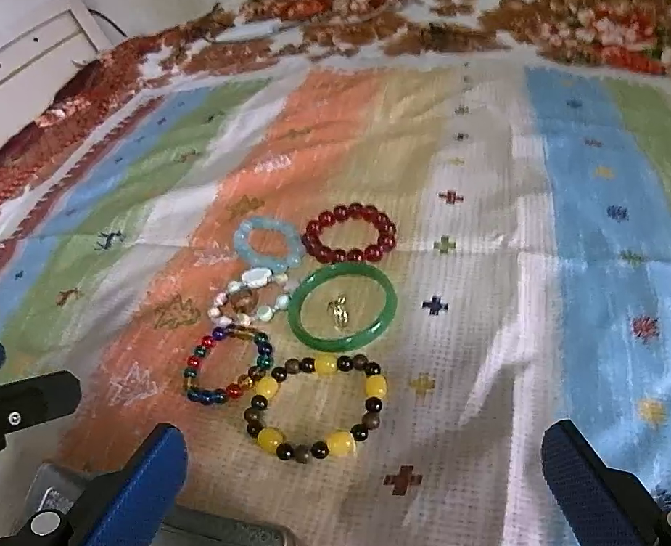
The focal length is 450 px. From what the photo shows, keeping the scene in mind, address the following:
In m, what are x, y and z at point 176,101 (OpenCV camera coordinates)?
(-0.277, -0.299, 0.701)

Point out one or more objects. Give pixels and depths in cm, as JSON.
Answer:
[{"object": "striped blanket", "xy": [591, 240], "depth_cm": 29.0}]

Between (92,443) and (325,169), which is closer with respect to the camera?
(92,443)

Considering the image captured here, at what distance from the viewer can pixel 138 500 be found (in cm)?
8.0

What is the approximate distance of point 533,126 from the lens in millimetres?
418

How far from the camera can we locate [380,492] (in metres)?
0.202

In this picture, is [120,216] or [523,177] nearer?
[523,177]

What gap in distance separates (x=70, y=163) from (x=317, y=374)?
617mm

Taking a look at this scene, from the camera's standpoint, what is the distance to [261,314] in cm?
30.2

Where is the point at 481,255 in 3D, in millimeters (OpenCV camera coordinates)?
(101, -13, 300)

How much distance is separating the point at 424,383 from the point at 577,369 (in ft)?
0.298

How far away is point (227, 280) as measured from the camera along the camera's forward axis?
0.343 meters

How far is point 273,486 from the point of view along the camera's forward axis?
0.703ft

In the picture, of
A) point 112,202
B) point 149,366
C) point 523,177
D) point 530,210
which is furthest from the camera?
point 112,202

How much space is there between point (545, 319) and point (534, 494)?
0.113 m

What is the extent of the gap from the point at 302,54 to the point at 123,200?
435 millimetres

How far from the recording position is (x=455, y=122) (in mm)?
449

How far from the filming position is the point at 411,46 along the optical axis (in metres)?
0.659
